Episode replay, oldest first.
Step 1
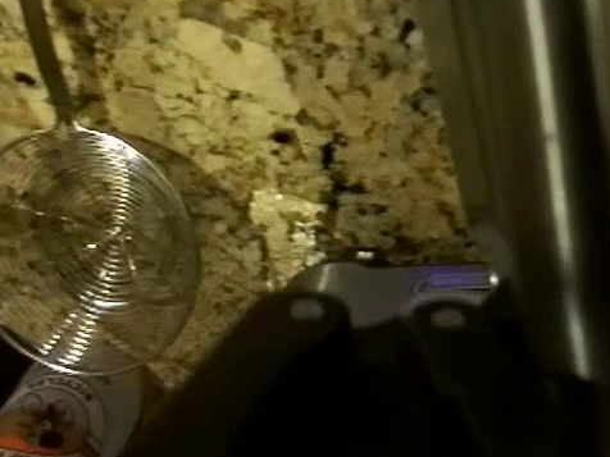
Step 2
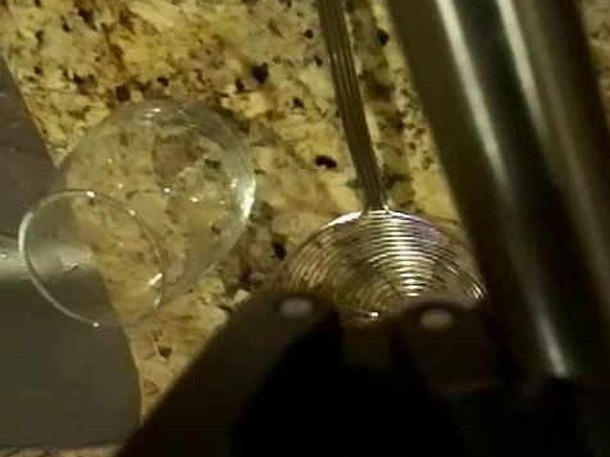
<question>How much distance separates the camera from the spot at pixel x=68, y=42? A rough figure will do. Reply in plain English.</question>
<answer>The picture puts the spot at pixel x=68, y=42 at a depth of 49 cm.</answer>
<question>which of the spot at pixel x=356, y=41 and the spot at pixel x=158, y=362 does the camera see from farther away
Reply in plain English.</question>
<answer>Between the spot at pixel x=356, y=41 and the spot at pixel x=158, y=362, the object deeper in the scene is the spot at pixel x=158, y=362.</answer>
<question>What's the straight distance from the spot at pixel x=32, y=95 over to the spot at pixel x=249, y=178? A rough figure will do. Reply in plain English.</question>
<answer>The distance from the spot at pixel x=32, y=95 to the spot at pixel x=249, y=178 is 13 cm.</answer>
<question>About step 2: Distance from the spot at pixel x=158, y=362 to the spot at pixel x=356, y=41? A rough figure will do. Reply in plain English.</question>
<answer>Between the spot at pixel x=356, y=41 and the spot at pixel x=158, y=362, the distance is 25 cm.</answer>
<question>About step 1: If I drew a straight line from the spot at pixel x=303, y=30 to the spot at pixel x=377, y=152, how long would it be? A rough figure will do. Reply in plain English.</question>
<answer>The actual distance between the spot at pixel x=303, y=30 and the spot at pixel x=377, y=152 is close to 8 cm.</answer>
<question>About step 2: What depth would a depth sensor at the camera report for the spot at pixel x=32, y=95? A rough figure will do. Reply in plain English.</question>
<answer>The camera sees the spot at pixel x=32, y=95 at a depth of 52 cm.</answer>
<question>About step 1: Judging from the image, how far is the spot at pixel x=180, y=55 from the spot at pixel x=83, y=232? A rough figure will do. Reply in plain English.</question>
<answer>distance from the spot at pixel x=180, y=55 to the spot at pixel x=83, y=232 is roughly 14 cm</answer>
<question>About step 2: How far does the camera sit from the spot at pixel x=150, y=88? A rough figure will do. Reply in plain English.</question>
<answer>In camera coordinates, the spot at pixel x=150, y=88 has a depth of 49 cm.</answer>
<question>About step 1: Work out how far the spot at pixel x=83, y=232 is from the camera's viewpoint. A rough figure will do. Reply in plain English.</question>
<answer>The spot at pixel x=83, y=232 sits 58 cm from the camera.</answer>
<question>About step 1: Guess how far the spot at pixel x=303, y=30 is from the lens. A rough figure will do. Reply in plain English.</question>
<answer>The estimated depth of the spot at pixel x=303, y=30 from the camera is 48 cm.</answer>
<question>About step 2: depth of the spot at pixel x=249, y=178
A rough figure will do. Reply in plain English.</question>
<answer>The range from the camera to the spot at pixel x=249, y=178 is 47 cm.</answer>
